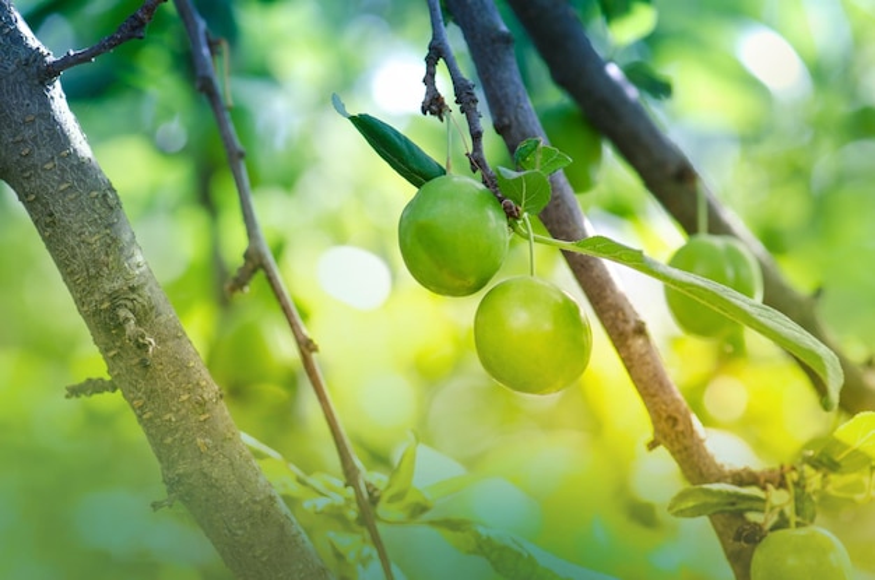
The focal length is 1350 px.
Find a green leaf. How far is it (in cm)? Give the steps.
Position in the image: (728, 309)
Endpoints: (536, 236), (843, 373)
Span in pixels = √((843 - 536)² + (373 - 236)²) = 336 px
Real span ≈ 8.1 cm
Depth = focal length × real span / span in pixels = 1350 × 8.1 / 336 = 32.5 cm
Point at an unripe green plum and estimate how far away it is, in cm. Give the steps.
Position in the image: (453, 235)
Endpoints: (452, 175), (454, 295)
Span in pixels = √((454 - 452)² + (295 - 175)²) = 120 px
Real span ≈ 3.0 cm
Depth = focal length × real span / span in pixels = 1350 × 3.0 / 120 = 33.8 cm
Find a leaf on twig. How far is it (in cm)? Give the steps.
Position in the image: (714, 501)
Endpoints: (668, 503), (765, 498)
Span in pixels = √((765 - 668)² + (503 - 498)²) = 97 px
Real span ≈ 2.7 cm
Depth = focal length × real span / span in pixels = 1350 × 2.7 / 97 = 37.6 cm
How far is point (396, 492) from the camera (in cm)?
41.9
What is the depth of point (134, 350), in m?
0.34
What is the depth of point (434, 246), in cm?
33.7
